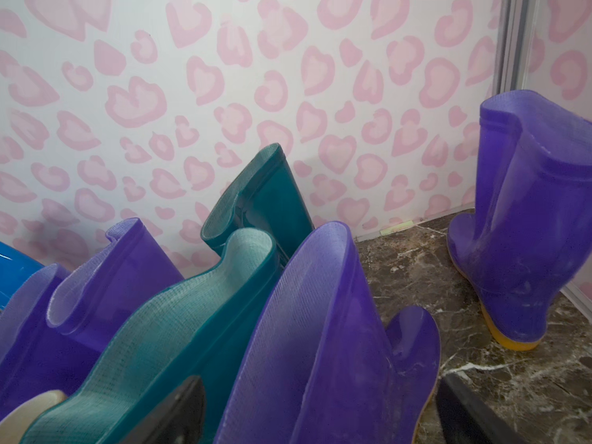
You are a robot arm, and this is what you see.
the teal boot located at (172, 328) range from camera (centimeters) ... 16
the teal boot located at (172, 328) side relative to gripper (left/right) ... left
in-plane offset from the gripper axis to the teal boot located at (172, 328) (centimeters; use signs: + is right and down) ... [-9, 3]
